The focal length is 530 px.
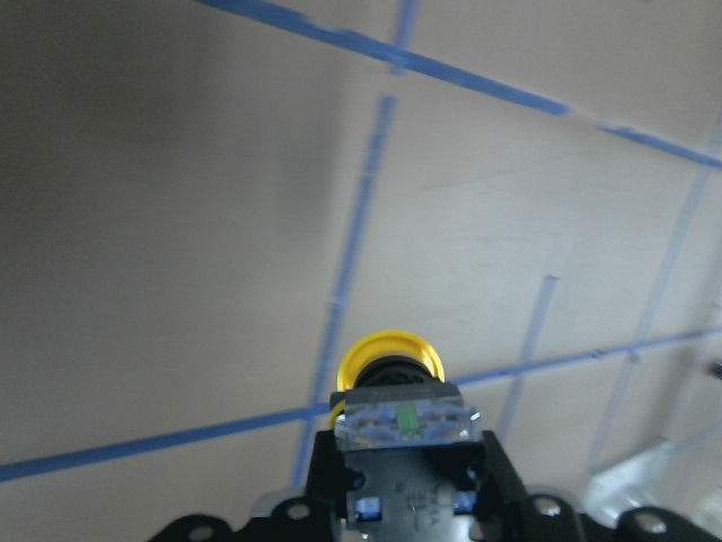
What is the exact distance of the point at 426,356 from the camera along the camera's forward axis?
19.4cm

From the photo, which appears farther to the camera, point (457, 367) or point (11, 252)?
point (457, 367)

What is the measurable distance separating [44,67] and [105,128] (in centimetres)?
3.1

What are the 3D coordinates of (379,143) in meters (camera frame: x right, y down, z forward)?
(0.006, -0.077, 0.324)

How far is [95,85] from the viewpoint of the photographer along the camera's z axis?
224mm

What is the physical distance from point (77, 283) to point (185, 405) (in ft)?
0.32

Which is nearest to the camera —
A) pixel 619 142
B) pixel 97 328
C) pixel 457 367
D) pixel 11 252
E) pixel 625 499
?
pixel 11 252

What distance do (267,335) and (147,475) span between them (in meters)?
0.10

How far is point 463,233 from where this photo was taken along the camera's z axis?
39.9cm

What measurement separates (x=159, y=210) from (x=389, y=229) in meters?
0.15

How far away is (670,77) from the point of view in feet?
1.67

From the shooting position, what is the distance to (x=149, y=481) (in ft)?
1.00

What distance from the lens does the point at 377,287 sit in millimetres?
363

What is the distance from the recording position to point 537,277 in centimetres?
48.3

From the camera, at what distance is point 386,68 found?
0.31m

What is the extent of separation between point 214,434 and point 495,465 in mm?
242

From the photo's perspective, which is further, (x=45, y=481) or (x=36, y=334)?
(x=45, y=481)

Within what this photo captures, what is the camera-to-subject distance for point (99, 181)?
0.778ft

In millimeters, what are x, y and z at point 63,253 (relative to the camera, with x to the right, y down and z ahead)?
(-138, -8, 238)

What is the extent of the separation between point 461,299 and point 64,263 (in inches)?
11.17

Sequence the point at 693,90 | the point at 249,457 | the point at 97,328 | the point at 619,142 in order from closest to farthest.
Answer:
the point at 97,328
the point at 249,457
the point at 619,142
the point at 693,90

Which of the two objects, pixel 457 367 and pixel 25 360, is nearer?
pixel 25 360

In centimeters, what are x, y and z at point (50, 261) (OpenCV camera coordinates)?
(-14.3, -0.4, 23.6)
